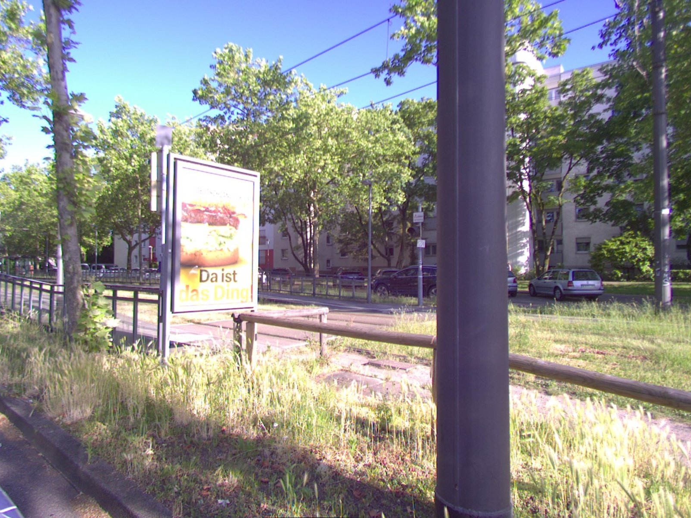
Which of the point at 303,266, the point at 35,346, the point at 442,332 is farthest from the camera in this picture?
the point at 303,266

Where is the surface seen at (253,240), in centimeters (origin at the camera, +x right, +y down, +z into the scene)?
(-135, -27, 617)

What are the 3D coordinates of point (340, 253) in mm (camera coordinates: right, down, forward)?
(-638, -619, 47159)

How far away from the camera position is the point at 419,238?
156ft

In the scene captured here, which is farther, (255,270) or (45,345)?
(45,345)

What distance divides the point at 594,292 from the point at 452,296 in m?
8.33

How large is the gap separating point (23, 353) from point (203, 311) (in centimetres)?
316

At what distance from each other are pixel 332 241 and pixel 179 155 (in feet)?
141

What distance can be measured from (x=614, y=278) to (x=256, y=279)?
3487cm

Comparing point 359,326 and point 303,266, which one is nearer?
point 359,326

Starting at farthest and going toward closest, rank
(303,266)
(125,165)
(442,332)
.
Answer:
(303,266) > (125,165) > (442,332)

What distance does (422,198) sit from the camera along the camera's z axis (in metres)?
39.0

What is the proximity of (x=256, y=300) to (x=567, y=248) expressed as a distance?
131ft

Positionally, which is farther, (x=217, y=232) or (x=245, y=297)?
(x=245, y=297)

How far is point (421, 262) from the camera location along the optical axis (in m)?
47.4

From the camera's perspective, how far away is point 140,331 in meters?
8.84

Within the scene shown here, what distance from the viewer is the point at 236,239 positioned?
19.5 ft

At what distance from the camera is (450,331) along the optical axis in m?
8.69

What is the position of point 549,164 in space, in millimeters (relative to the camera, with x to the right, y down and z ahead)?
(13178, -6009, 29093)

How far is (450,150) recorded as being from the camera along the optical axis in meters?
2.06

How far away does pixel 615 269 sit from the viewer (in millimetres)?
38169

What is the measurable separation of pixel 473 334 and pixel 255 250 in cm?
476

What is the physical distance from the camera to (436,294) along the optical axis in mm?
18735
